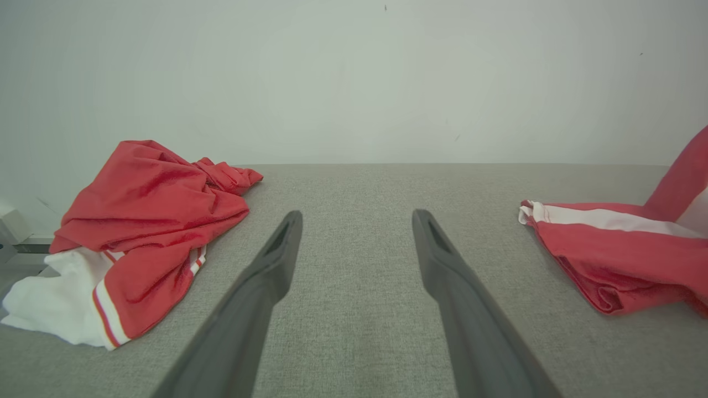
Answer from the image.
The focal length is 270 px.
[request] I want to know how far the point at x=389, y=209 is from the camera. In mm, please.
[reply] 317mm.
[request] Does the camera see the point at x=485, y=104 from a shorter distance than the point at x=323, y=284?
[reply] No.
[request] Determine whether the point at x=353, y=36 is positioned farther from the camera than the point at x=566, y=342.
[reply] Yes.
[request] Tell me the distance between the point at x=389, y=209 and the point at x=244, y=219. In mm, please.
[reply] 168mm.
